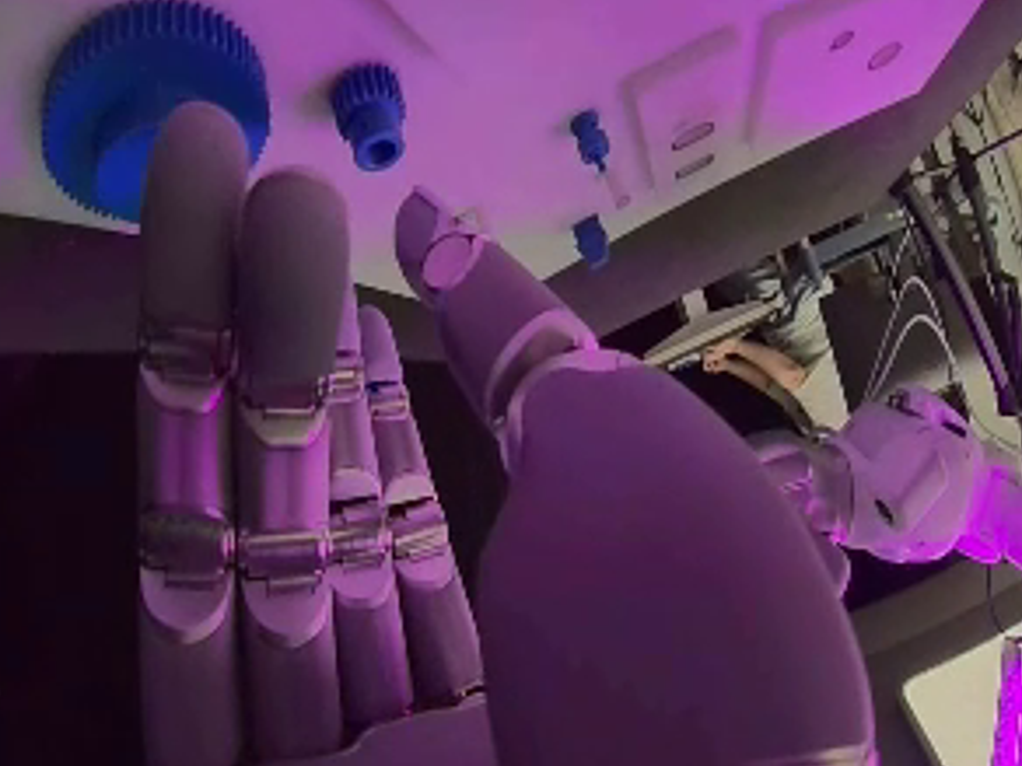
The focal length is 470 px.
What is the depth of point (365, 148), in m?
0.12
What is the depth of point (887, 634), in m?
1.87
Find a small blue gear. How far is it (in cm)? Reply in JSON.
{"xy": [365, 113], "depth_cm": 12.1}
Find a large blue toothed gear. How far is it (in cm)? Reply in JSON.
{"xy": [138, 106], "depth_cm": 7.8}
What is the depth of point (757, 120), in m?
0.21
